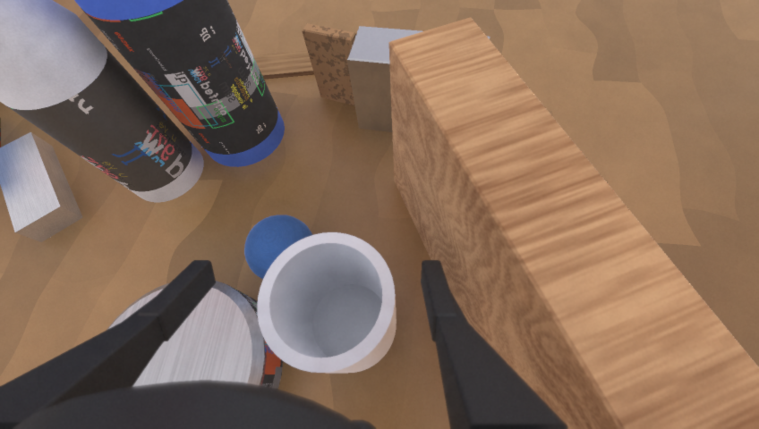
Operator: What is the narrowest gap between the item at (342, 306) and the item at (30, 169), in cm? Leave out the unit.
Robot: 17.7
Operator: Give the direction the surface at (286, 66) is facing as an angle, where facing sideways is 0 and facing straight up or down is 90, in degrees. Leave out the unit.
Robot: 90
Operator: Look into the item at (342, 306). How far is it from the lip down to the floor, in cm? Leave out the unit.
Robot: 6.5
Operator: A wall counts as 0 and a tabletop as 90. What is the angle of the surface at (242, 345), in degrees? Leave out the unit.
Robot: 90
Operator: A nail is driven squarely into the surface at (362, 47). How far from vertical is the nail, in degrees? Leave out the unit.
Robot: 0
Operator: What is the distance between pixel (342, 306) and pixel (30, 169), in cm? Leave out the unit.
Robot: 24.0
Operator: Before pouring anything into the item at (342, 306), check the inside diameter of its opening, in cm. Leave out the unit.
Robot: 4.3
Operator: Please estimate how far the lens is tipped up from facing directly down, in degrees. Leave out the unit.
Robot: 27
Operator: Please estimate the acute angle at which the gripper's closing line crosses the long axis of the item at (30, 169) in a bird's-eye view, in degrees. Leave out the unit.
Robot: 51
